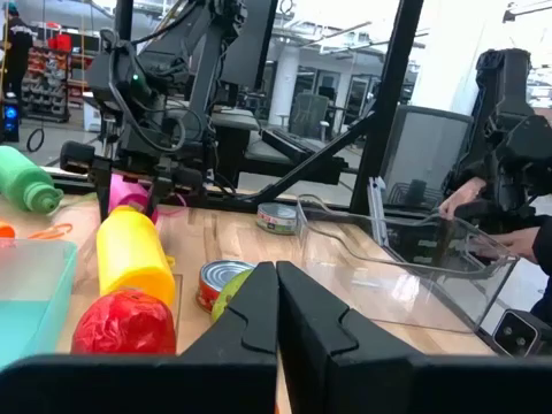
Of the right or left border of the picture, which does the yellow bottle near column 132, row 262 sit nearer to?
left
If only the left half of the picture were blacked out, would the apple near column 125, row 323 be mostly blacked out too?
yes
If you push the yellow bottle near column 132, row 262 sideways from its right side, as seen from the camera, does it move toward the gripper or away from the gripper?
away from the gripper
